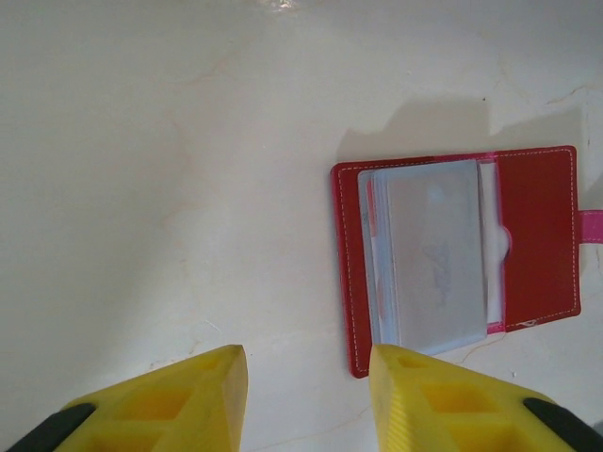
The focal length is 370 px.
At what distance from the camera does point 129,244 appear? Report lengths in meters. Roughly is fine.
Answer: 0.15 m
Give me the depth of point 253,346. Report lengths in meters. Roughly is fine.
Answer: 0.17 m
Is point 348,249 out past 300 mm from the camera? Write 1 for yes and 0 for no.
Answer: 0
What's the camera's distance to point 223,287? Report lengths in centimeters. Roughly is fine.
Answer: 16 cm
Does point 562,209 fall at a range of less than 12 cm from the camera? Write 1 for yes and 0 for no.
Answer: 0
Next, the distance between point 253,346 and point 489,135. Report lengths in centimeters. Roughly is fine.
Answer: 17 cm
